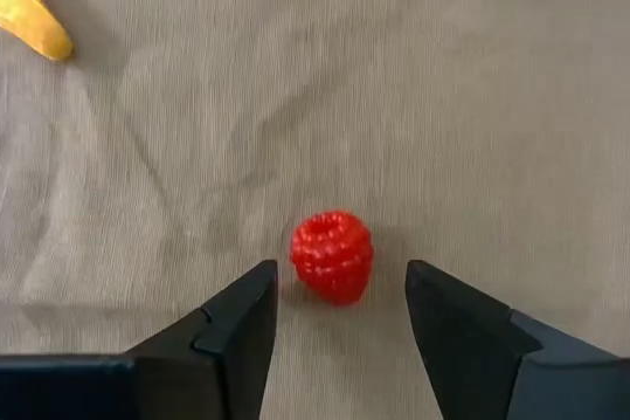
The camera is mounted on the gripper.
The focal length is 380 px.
Question: The red raspberry doesn't move. Which way, right or left, does the tan cloth at [499, 139] need to travel in the image to reach it?
a: left
b: right
Answer: a

Question: do the fingertips undershoot the tan cloth at [499, 139] when the gripper goes 0.6 inches forward?
a: Yes
b: No
Answer: a

Question: Against the red raspberry, is the tan cloth at [499, 139] down or up in the picture?
a: up
b: down
Answer: a

